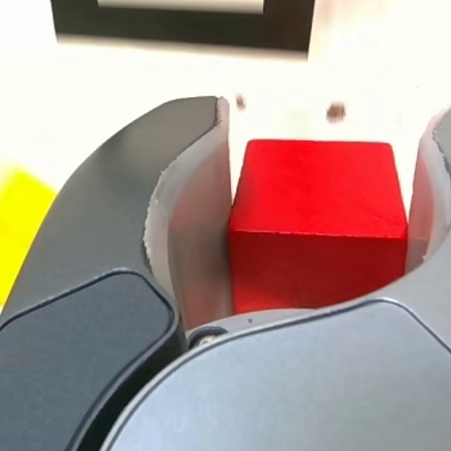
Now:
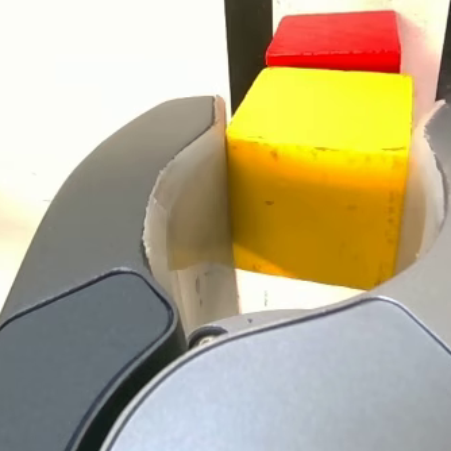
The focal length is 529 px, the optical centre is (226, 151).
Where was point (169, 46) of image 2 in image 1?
out of view
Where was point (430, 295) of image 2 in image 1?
on the gripper
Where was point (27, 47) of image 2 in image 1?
out of view
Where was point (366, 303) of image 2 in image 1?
on the gripper
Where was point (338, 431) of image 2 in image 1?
on the gripper
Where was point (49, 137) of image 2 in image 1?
out of view
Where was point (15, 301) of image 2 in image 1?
on the gripper
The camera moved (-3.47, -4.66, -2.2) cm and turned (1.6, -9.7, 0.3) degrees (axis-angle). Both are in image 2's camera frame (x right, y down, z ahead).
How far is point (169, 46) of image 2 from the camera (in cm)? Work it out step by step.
Match in image 1: out of view, so can't triangulate
Depth by eye ≈ 21.2 cm
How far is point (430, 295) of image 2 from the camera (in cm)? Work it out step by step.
Match in image 1: it moves with the camera, so can't triangulate
Depth by eye ≈ 6.2 cm
